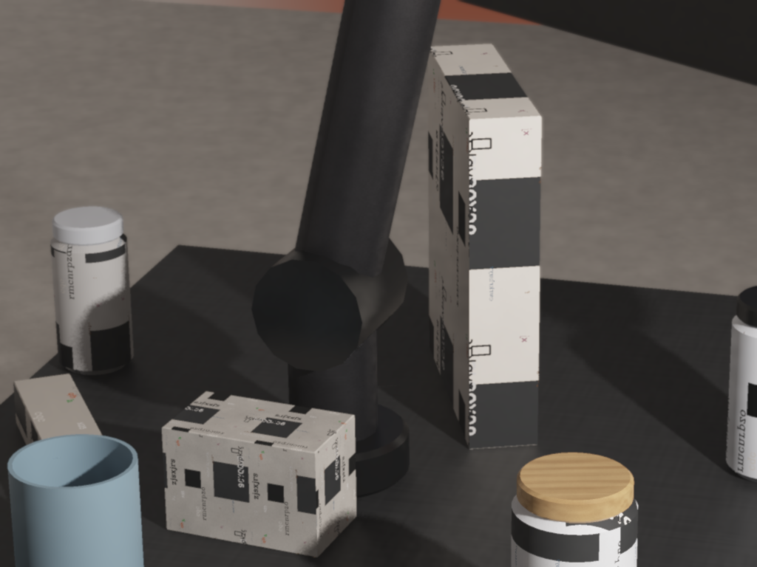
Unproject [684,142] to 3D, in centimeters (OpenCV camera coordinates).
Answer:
(66.7, -30.9, 505.7)

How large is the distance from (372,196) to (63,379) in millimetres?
332

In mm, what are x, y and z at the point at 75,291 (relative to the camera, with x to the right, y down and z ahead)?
(-243, 6, 1855)

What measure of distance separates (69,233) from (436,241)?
29.2 cm

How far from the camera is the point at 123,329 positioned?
1.88 m

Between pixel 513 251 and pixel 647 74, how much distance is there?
3.95m

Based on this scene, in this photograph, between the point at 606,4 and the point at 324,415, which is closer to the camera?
the point at 324,415

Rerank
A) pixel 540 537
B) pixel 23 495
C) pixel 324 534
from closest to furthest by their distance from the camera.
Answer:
pixel 540 537 → pixel 23 495 → pixel 324 534

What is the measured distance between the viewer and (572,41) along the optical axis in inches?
230.87

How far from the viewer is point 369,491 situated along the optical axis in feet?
5.46

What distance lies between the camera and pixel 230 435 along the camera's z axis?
1.58 m

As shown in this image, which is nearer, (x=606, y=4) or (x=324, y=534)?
(x=324, y=534)

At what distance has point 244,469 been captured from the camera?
1.58 metres

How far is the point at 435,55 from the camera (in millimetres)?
1815

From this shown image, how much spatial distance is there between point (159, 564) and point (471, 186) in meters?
0.35

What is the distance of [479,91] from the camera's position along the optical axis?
1.72 meters

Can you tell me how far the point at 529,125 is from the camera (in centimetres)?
165.7
